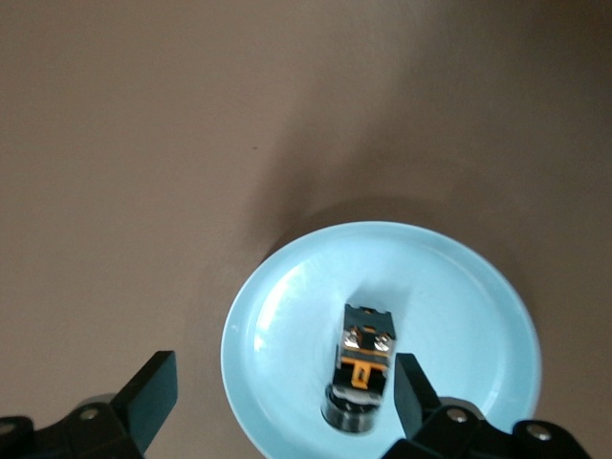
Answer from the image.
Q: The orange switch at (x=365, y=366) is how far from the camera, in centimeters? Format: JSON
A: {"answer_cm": 20.1}
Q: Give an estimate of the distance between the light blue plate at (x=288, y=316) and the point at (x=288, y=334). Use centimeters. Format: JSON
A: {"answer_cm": 1.3}
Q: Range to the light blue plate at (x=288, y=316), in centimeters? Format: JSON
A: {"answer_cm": 23.2}
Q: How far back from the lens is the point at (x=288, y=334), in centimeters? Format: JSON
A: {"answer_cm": 23.5}
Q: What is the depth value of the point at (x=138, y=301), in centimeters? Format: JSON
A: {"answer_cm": 25.0}
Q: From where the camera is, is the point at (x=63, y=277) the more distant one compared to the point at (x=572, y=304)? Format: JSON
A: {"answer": true}
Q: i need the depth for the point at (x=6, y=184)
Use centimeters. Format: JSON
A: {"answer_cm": 24.3}
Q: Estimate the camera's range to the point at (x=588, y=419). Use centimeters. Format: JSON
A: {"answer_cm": 23.1}
